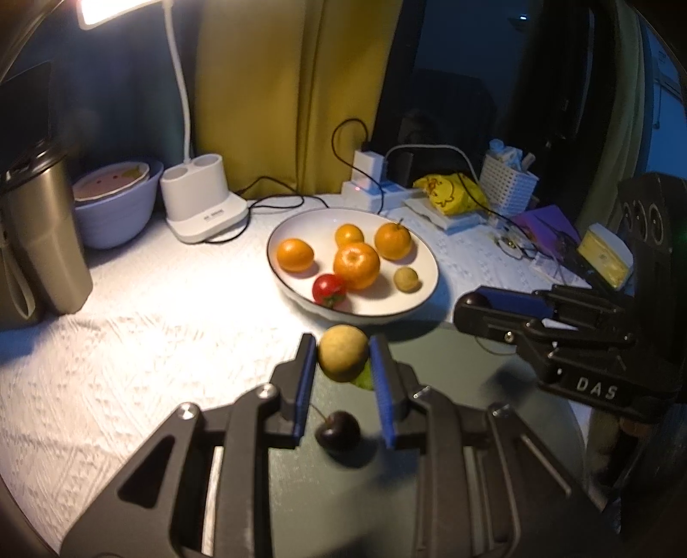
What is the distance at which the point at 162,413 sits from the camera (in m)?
0.134

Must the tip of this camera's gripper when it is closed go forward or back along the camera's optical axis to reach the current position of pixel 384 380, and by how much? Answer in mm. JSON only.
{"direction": "back", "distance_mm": 44}

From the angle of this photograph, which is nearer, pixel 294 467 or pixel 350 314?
pixel 294 467

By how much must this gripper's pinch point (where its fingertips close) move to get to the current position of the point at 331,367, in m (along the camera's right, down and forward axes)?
(-0.004, 0.005, -0.020)

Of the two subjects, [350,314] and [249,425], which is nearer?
[249,425]

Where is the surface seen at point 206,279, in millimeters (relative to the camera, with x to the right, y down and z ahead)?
(-135, 2, 239)

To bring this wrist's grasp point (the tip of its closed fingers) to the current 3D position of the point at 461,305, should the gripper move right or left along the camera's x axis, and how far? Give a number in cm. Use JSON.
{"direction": "right", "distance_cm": 7.2}

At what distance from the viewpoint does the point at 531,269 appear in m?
0.348

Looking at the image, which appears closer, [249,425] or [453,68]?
[249,425]

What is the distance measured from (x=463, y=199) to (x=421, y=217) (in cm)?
7.8

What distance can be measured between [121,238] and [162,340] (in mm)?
166

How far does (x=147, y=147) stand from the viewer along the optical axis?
0.253 metres

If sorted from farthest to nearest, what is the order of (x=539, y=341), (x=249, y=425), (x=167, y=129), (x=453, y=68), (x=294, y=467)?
(x=453, y=68) > (x=167, y=129) > (x=294, y=467) > (x=539, y=341) > (x=249, y=425)

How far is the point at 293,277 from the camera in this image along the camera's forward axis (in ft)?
0.828

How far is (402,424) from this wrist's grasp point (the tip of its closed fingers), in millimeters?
65

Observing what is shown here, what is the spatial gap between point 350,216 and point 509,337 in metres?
0.252

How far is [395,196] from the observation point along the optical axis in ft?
1.346

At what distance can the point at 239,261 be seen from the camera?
0.885ft

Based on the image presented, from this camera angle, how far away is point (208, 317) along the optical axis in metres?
0.206

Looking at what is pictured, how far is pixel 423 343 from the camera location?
0.219m

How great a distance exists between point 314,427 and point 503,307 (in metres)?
0.149

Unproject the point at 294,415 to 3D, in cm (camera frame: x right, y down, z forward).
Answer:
(-1.4, 4.2, 7.2)

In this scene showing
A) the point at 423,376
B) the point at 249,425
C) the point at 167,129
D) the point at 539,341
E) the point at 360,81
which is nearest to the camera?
the point at 249,425

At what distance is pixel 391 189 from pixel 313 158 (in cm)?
13.8

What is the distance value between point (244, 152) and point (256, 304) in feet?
0.769

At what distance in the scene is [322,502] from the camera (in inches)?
4.48

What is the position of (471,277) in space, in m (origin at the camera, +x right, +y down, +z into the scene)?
(0.166, 0.000, 0.308)
